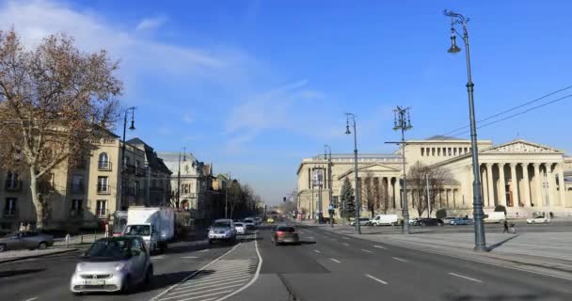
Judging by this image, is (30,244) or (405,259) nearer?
(405,259)

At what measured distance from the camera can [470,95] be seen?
2508cm

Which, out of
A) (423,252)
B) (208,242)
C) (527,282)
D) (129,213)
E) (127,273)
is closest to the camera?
(127,273)

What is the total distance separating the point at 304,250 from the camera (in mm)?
27438

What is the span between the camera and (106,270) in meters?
10.9

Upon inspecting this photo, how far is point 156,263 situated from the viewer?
20281mm

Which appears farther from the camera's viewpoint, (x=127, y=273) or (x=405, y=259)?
(x=405, y=259)

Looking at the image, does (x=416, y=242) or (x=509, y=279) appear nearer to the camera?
(x=509, y=279)

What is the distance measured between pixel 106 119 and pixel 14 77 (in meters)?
6.30

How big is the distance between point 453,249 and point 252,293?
735 inches

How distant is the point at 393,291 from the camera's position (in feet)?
38.3

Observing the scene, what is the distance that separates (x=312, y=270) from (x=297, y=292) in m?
5.22

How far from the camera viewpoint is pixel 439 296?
10719 millimetres

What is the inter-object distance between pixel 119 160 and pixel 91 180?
13.9 feet

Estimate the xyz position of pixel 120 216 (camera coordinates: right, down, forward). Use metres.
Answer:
(-13.27, 5.33, 36.41)

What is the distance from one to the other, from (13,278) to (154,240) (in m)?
11.7

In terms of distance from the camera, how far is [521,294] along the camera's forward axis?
11.0m

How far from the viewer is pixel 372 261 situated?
1995cm

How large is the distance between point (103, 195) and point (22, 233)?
29.9m

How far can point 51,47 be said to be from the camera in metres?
30.6

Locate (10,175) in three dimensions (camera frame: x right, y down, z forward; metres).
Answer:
(-31.25, 2.83, 51.44)

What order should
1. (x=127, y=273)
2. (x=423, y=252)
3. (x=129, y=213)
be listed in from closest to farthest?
1. (x=127, y=273)
2. (x=423, y=252)
3. (x=129, y=213)

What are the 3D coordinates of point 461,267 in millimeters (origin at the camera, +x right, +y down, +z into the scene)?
(6804, 4542, 17562)
